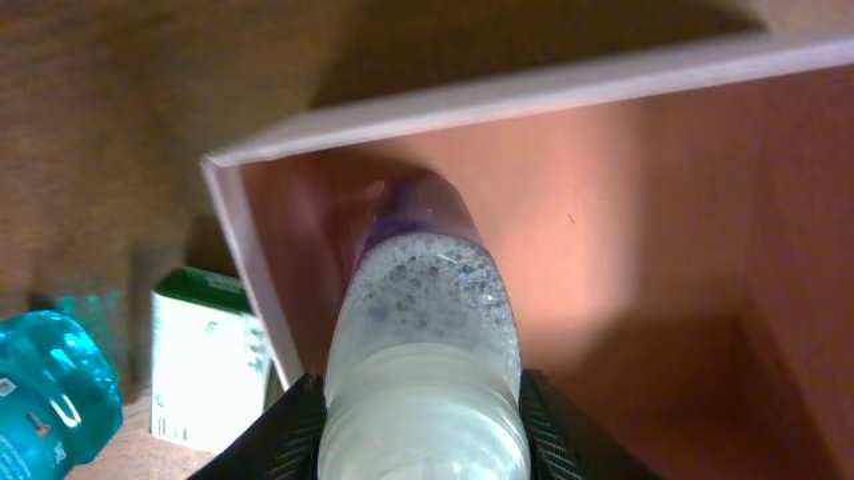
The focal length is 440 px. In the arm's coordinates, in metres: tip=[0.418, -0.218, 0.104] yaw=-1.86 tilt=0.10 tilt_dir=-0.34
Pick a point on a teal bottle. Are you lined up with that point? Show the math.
Teal bottle: pixel (60, 395)
Where the gripper would land: (426, 231)
Offset right in the image ≈ -0.167 m
Offset up in the image ≈ -0.072 m
Image right, in the arm's axes = (cos(yaw), sin(yaw)) = (cos(-1.86), sin(-1.86)) = (-0.285, -0.958)
Image up, in the arm's axes = (-sin(yaw), cos(yaw)) = (0.958, -0.285)
Move = offset right · image right + offset up · image up = -0.167 · (-0.285, -0.958) + (-0.072) · (0.958, -0.285) = (-0.021, 0.181) m
New position = tip + move = (0.418, -0.218) + (-0.021, 0.181) = (0.397, -0.037) m
Length of the move = √((-0.021)² + 0.181²) = 0.182 m
Lined up (within 0.02 m)? 0.182 ≥ 0.02, so no
